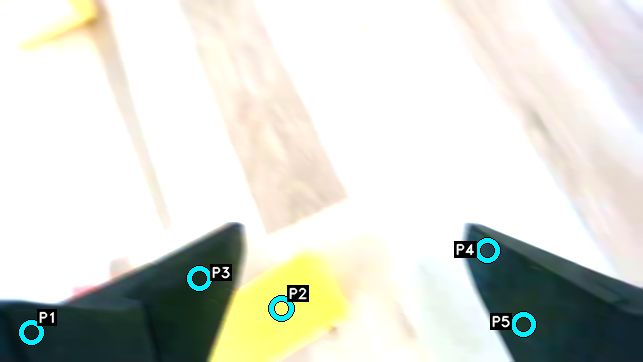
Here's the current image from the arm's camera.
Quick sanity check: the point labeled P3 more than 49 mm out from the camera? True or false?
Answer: true
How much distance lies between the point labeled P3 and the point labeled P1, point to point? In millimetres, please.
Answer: approximately 39 mm
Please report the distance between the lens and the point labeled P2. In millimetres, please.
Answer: approximately 144 mm
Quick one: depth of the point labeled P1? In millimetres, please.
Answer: approximately 38 mm
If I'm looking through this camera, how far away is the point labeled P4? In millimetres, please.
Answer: approximately 92 mm
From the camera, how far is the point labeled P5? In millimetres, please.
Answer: approximately 79 mm
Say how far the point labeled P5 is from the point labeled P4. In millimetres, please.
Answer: approximately 20 mm
